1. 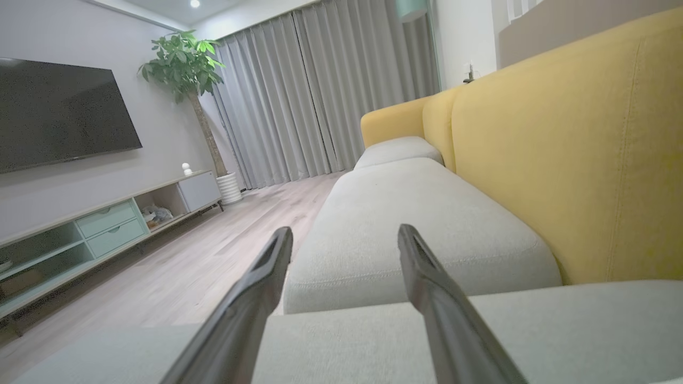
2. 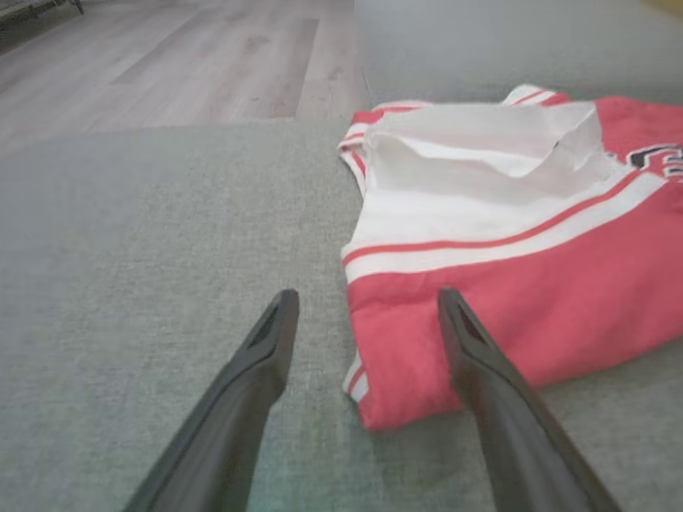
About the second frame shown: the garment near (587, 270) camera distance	0.12 m
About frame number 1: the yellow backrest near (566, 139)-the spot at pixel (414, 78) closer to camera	the yellow backrest near (566, 139)
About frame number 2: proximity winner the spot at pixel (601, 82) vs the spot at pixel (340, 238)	the spot at pixel (340, 238)
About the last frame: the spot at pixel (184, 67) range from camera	1.44 m
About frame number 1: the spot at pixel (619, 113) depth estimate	0.34 m
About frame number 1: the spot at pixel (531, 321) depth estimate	0.29 m
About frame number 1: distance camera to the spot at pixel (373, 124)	2.72 m
